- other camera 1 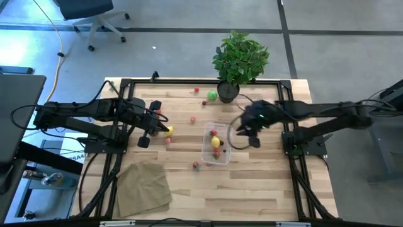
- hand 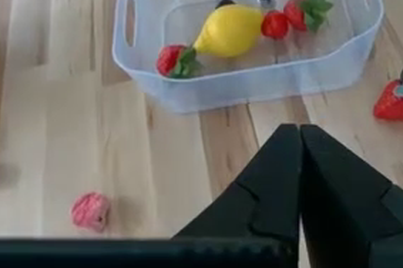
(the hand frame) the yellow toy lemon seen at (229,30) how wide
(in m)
0.049
